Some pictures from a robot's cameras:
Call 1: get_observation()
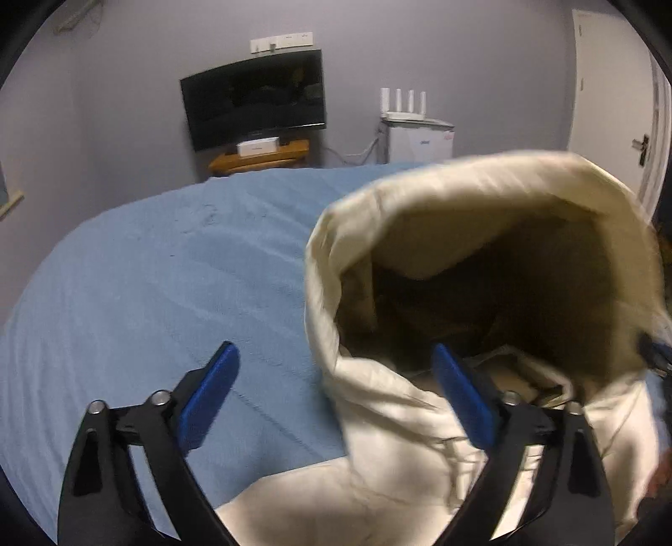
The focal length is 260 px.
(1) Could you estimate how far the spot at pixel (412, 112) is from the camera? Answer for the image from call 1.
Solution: 1172 millimeters
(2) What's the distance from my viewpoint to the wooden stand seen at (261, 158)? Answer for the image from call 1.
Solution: 1075 millimeters
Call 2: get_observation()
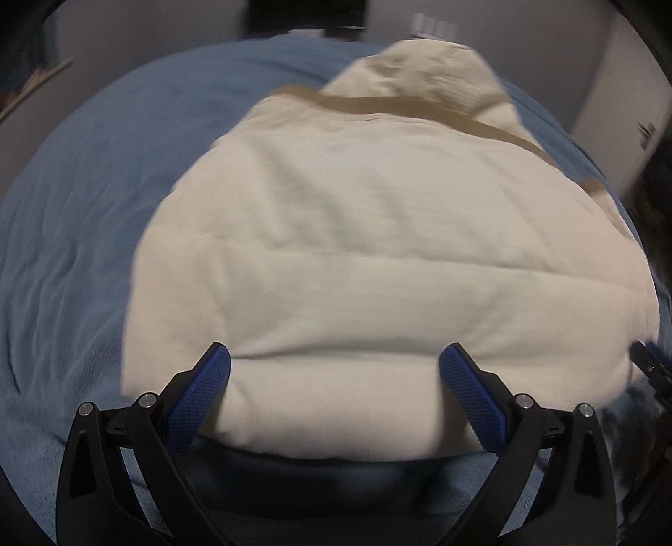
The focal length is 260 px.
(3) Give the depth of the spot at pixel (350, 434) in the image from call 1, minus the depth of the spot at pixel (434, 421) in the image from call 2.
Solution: 73 millimeters
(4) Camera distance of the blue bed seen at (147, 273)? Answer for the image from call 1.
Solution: 351 millimeters
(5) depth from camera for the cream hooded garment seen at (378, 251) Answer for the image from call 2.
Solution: 121 millimeters
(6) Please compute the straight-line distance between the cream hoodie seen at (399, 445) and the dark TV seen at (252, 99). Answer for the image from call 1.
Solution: 1401 millimeters
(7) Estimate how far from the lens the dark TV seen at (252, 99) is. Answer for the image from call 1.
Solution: 1014 millimeters
